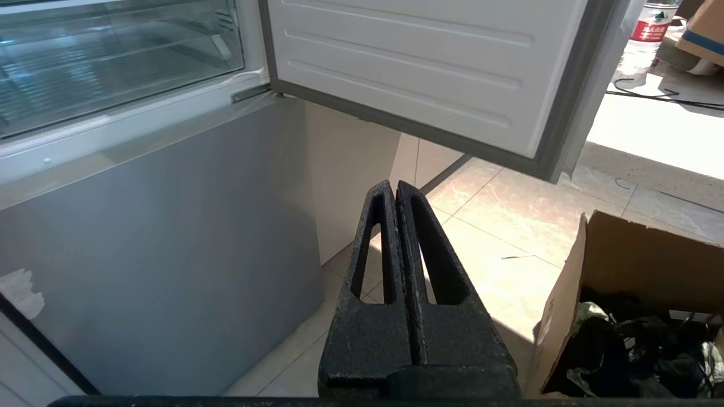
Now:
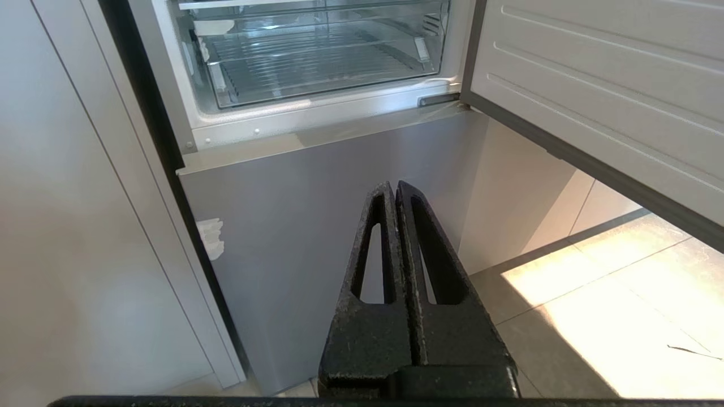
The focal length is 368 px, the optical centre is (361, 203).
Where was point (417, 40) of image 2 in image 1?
[214, 38]
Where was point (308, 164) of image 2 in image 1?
[124, 182]
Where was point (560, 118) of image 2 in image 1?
[353, 89]
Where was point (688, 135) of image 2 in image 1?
[435, 84]
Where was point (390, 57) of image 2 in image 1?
[188, 58]
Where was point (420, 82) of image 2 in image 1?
[228, 78]
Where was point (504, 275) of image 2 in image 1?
[370, 242]
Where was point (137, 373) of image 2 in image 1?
out of view
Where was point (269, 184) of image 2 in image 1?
[82, 214]
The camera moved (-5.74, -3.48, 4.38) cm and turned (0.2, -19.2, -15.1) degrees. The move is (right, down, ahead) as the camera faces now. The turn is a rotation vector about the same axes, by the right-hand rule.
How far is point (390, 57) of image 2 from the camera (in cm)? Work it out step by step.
In image 1: (188, 58)
Lens distortion: small
Corrected for the turn = (188, 58) rotated by (-0.2, 19.2, 15.1) degrees = (360, 49)
Shift in x = 360 − 390 = -30 px
Pixels from centre = 360 − 361 = -1 px
Depth = (focal length × move right − pixels from centre × move ahead) / shift = (368 × (-5.74) − (-1) × 4.38) / (-30) = (-2112.32 − (-4.38)) / (-30) = -2107.94 / (-30) = 70.3 cm
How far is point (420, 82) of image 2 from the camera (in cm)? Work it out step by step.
In image 1: (228, 78)
Lens distortion: small
Corrected for the turn = (228, 78) rotated by (-0.2, 19.2, 15.1) degrees = (390, 72)
Shift in x = 390 − 420 = -30 px
Pixels from centre = 390 − 361 = 29 px
Depth = (focal length × move right − pixels from centre × move ahead) / shift = (368 × (-5.74) − 29 × 4.38) / (-30) = (-2112.32 − 127.02) / (-30) = -2239.34 / (-30) = 74.6 cm
